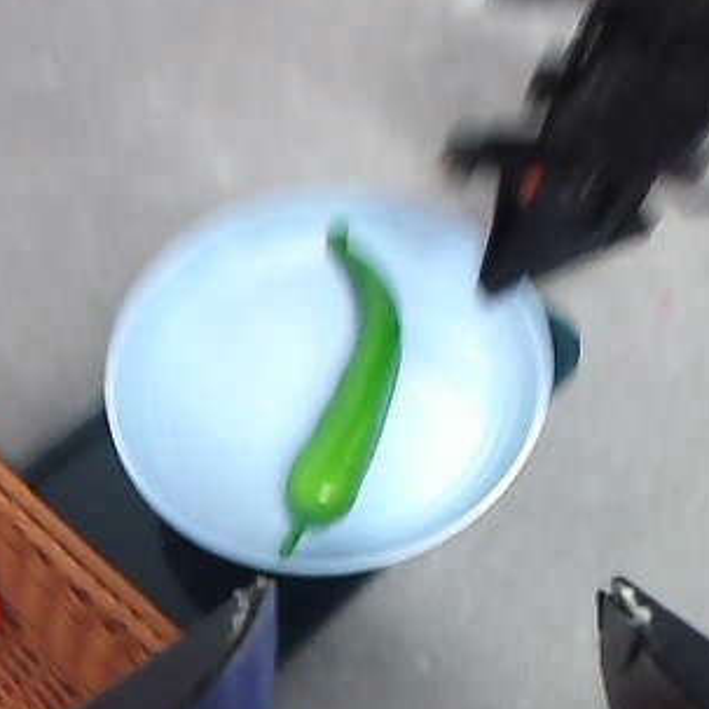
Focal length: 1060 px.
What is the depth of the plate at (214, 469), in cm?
49.1
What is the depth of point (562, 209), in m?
0.401
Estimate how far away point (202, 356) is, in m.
0.520
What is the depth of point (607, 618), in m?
0.129
